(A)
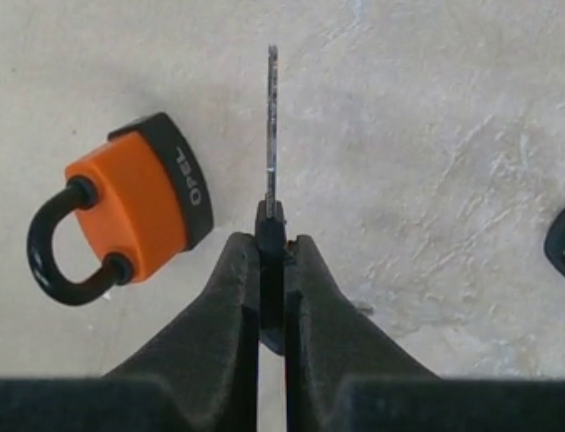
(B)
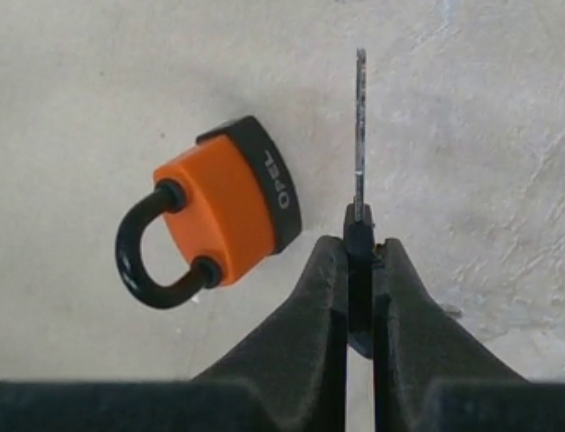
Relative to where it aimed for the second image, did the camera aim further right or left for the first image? Right
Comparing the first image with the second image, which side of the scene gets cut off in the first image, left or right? Left
